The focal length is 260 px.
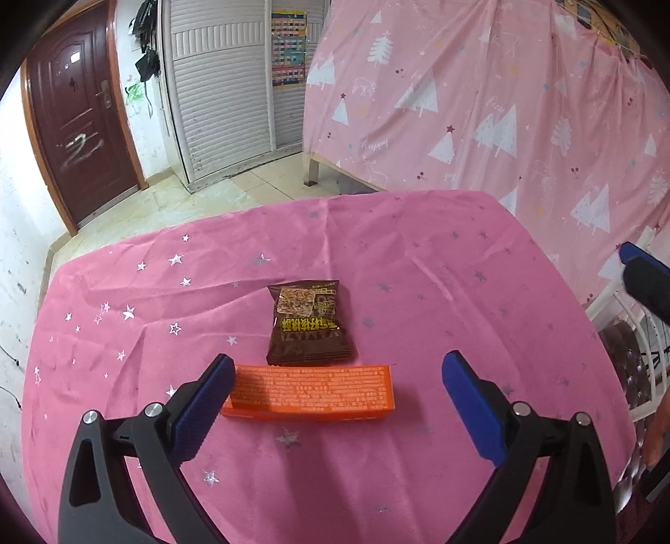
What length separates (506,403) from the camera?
2.64 inches

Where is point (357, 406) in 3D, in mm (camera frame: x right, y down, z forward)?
(10, 56, 108)

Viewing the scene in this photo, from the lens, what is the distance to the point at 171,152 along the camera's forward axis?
1471mm

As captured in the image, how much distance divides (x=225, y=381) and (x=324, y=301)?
77 millimetres

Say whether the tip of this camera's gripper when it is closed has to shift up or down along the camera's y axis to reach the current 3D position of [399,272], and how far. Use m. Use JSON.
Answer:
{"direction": "up", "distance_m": 0.044}

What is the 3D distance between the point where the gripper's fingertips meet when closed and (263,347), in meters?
0.048

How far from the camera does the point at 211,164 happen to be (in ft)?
5.165

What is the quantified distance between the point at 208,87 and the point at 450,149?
1.522 metres

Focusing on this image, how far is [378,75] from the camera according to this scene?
90.3cm

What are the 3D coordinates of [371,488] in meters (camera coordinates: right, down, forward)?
(0.018, 0.103, 0.099)

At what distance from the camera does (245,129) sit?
61.79 inches

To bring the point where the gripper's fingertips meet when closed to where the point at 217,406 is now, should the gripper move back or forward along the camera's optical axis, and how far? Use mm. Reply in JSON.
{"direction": "back", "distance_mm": 43}

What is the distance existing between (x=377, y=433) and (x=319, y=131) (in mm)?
1544

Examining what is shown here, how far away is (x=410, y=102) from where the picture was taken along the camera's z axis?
2.938ft

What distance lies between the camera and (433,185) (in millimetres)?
1029

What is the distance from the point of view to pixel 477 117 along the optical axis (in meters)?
0.754

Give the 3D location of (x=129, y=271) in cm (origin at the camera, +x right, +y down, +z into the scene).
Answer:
(-18.8, -1.3, 17.7)

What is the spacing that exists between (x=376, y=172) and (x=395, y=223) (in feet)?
3.612

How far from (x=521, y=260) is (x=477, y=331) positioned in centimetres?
11.9

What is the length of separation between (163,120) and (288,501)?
7.030 ft

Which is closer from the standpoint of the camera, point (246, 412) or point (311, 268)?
point (246, 412)

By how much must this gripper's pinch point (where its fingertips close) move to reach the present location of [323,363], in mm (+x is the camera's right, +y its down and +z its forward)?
(-7, 10, 12)

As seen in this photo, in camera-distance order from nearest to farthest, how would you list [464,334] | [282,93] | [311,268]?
[464,334] → [311,268] → [282,93]

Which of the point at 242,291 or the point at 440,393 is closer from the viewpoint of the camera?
the point at 440,393

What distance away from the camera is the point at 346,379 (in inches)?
4.58

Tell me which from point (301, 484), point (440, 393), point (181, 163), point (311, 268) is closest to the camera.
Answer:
point (301, 484)

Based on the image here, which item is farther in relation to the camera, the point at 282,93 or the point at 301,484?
the point at 282,93
